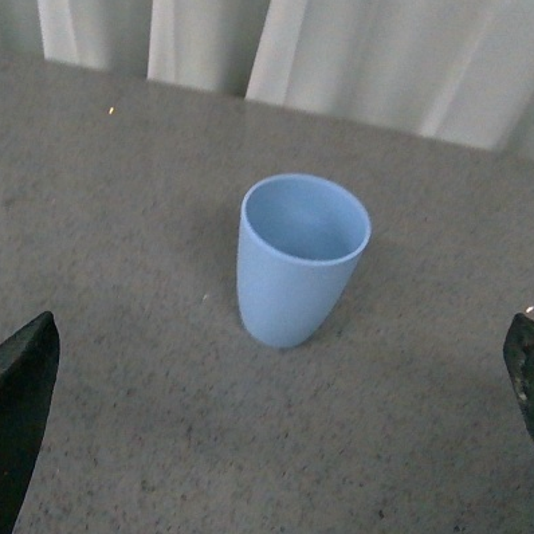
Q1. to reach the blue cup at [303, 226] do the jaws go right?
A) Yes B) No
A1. A)

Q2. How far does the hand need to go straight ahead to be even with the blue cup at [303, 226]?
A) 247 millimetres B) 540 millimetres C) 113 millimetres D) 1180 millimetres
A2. A)

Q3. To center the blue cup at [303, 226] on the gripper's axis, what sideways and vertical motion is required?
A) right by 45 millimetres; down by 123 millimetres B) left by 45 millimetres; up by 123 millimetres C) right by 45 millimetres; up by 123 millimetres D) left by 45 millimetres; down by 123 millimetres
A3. A)

